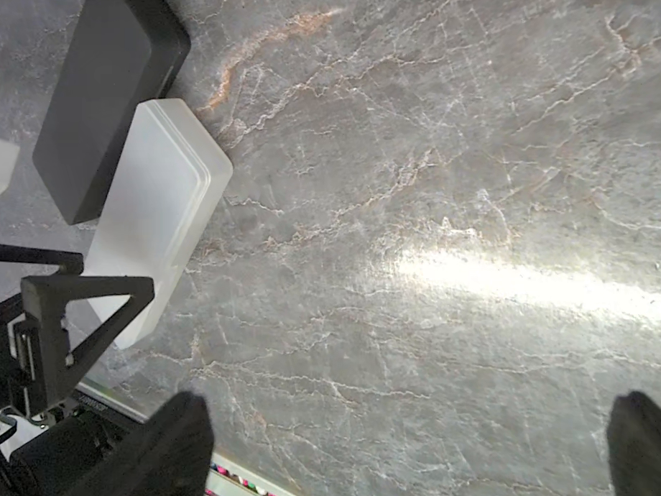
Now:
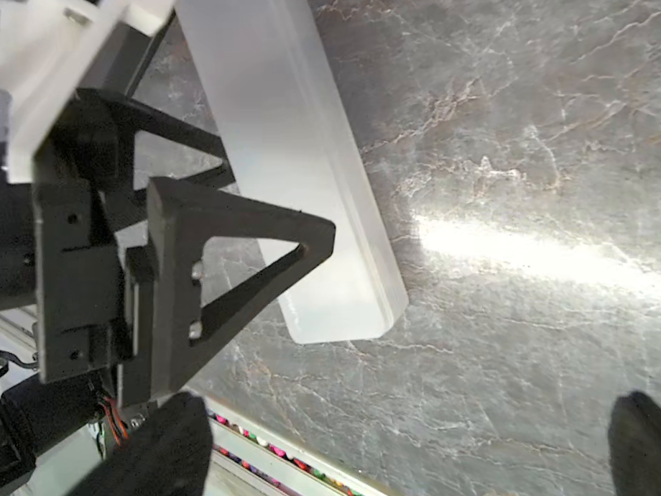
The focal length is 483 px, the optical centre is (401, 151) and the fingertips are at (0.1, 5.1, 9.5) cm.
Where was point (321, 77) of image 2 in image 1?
[298, 150]
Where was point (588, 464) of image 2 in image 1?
out of view
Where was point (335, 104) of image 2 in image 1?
[312, 172]
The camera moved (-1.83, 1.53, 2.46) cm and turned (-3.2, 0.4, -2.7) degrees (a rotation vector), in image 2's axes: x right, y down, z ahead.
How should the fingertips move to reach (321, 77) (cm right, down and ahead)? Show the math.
Same point in image 1: (298, 150)
Lens distortion: small, but non-square pixels can throw off triangulation
Depth by eye ≈ 23.4 cm
Right of the camera ≈ -3.9 cm
Down from the camera ≈ -3.3 cm
Offset = (right, down, depth) - fingertips = (-3.9, -3.3, 23.4) - (0.1, 5.1, 9.5) = (-4.0, -8.4, 13.9) cm
Is that point where the fingertips would close? no
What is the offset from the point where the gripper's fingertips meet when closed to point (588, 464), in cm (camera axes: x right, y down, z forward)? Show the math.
Same point in image 1: out of view, so can't triangulate
Depth by eye ≈ 22.1 cm
Right of the camera ≈ 8.5 cm
Down from the camera ≈ 13.4 cm
Offset = (right, down, depth) - fingertips = (8.5, 13.4, 22.1) - (0.1, 5.1, 9.5) = (8.4, 8.3, 12.6) cm
Is that point where the fingertips would close? no
